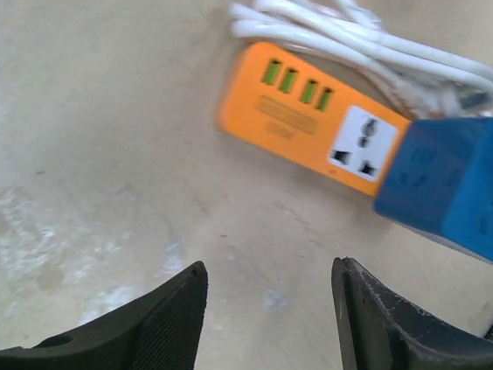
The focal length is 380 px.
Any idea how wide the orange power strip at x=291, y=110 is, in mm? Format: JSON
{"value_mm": 48}

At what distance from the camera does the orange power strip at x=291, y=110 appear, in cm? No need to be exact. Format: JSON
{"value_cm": 19}

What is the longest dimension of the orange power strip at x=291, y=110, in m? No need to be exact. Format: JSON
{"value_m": 0.10}

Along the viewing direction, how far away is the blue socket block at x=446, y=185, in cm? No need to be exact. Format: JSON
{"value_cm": 17}

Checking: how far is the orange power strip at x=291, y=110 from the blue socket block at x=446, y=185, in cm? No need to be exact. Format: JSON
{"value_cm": 8}

